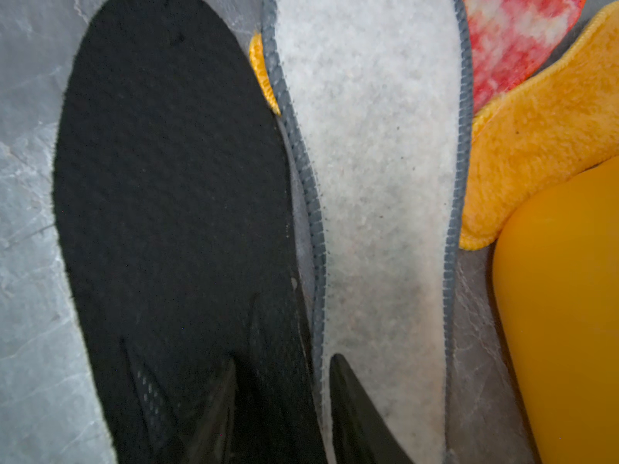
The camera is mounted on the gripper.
Would the black insole at [172, 186] be in the half of this photo touching the neighbouring image if the neighbour went on the right? No.
Which of the felt insole at [368, 66] or the black insole at [172, 186] has the larger y coordinate if y increases upward in the image? The felt insole.
Suppose the black insole at [172, 186] and the felt insole at [368, 66] swapped positions. From the camera's view, which side of the black insole at [172, 186] would the felt insole at [368, 66] sit on, left or right? Left.
Printing this photo line by line beginning at the top, would the felt insole at [368, 66] start printing later than the black insole at [172, 186]? No.
